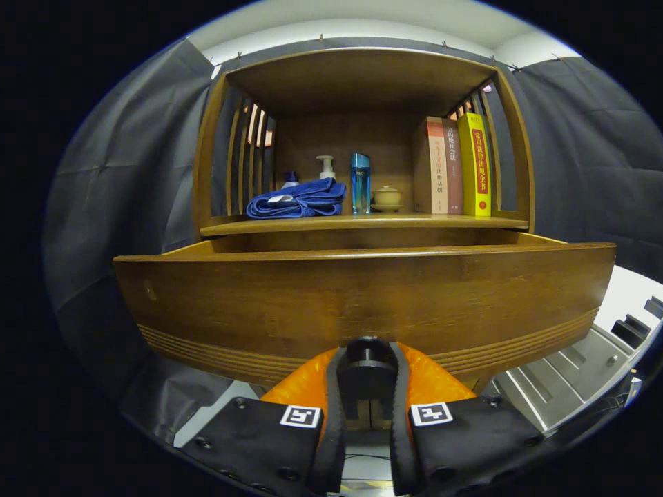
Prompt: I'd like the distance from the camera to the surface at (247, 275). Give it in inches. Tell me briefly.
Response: Relative to the camera, the surface at (247, 275) sits at a depth of 6 inches.

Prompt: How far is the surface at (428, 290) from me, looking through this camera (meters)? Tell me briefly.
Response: In camera coordinates, the surface at (428, 290) has a depth of 0.14 meters.

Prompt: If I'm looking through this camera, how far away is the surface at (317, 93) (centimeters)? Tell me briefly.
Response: From the viewpoint of this photo, the surface at (317, 93) is 48 centimeters away.

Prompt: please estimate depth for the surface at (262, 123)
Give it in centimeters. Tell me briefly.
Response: The camera sees the surface at (262, 123) at a depth of 55 centimeters.

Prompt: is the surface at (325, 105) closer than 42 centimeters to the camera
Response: no

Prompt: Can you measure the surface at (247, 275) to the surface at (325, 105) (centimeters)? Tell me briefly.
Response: The surface at (325, 105) lies at a distance from the surface at (247, 275) of about 66 centimeters.

